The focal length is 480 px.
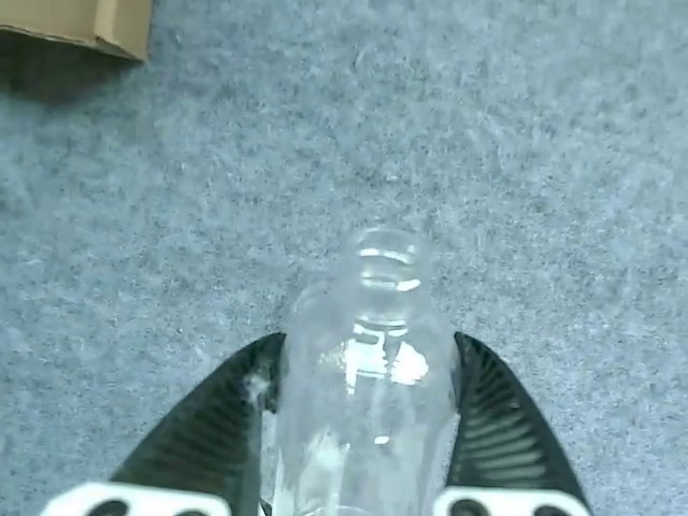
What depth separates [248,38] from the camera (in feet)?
0.668

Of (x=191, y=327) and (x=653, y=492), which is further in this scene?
(x=653, y=492)

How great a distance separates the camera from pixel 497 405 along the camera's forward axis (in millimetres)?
99

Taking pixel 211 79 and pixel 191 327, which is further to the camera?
pixel 191 327

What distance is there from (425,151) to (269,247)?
0.276 feet

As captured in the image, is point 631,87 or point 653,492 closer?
point 631,87

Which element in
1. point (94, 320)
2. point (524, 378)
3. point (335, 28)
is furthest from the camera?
point (524, 378)

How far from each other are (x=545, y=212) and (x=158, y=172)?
17.8 centimetres

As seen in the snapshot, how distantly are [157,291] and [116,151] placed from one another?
0.065 meters

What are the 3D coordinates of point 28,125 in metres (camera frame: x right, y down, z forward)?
(-0.139, -0.056, 0.204)

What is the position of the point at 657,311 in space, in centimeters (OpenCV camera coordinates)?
(15.2, 2.7, 24.6)

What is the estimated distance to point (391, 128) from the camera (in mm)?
216

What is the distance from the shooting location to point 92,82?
0.203 metres

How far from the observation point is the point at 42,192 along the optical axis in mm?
211

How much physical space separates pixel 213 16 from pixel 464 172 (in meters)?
0.126

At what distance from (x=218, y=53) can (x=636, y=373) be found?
25.6 cm

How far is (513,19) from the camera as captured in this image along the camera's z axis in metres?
0.210

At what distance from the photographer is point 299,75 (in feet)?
0.683

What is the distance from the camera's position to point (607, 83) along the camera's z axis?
21.9 cm

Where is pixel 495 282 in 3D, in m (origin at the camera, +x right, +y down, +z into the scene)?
(0.067, 0.011, 0.236)

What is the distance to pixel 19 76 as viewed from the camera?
20.0 centimetres

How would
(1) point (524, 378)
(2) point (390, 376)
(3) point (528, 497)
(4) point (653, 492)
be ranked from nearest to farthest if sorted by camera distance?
(3) point (528, 497) < (2) point (390, 376) < (1) point (524, 378) < (4) point (653, 492)

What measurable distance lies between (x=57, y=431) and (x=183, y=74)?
0.181m
